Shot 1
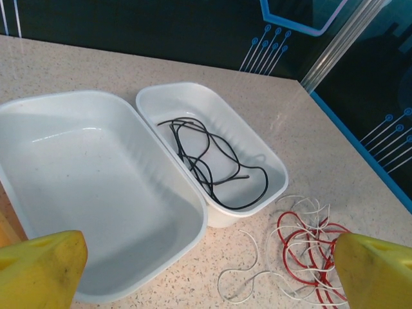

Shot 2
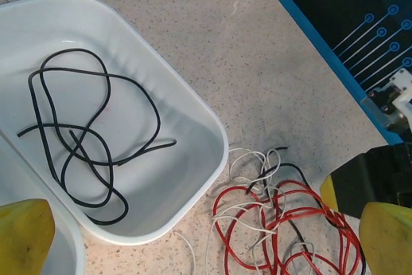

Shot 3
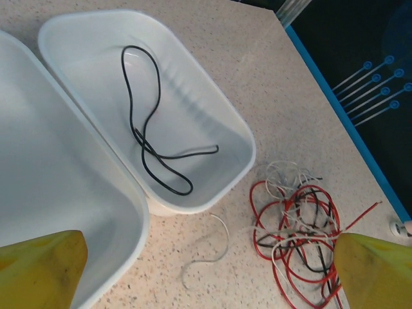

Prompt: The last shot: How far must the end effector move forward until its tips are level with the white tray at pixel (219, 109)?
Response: Approx. 25.3 cm.

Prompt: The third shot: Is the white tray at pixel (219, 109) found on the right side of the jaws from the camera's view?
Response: Yep

